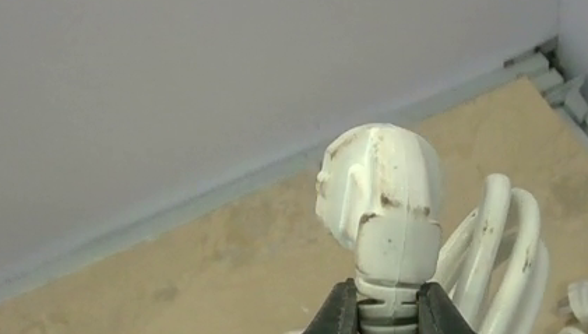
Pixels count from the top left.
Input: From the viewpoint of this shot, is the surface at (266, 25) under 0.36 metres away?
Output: Nope.
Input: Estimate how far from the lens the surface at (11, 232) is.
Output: 626 millimetres.
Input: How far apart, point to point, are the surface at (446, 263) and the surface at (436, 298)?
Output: 49 millimetres.
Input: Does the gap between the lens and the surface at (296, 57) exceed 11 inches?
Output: Yep.
